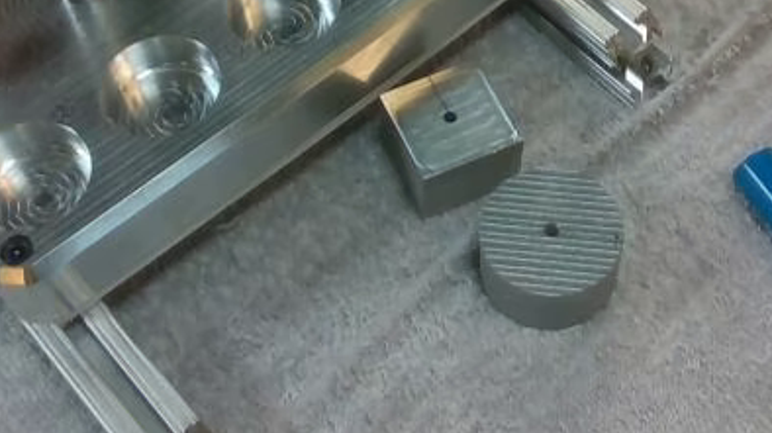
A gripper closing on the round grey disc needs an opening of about 5 centimetres.
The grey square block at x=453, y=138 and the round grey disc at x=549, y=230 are 5 centimetres apart.
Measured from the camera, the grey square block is 42 centimetres away.
